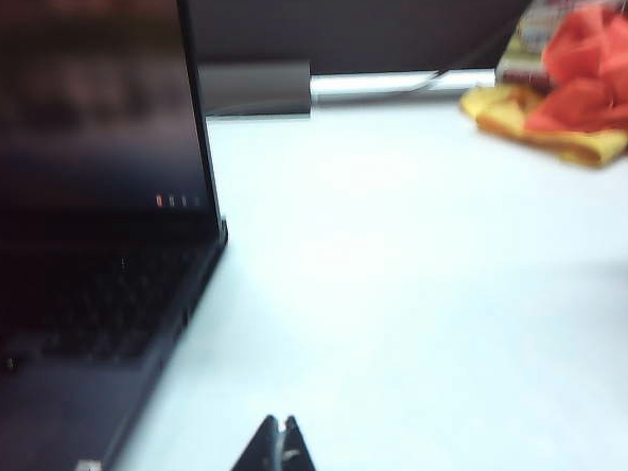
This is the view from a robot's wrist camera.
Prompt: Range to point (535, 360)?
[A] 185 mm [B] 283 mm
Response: B

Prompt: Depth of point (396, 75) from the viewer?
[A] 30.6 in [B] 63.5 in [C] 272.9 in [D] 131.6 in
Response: A

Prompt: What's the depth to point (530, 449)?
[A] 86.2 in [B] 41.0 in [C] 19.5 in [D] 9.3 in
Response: D

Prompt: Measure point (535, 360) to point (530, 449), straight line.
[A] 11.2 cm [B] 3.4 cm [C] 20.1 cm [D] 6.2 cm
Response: D

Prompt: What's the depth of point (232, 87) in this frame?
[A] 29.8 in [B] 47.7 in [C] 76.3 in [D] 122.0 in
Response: A

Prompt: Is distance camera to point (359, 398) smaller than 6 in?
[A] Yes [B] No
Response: B

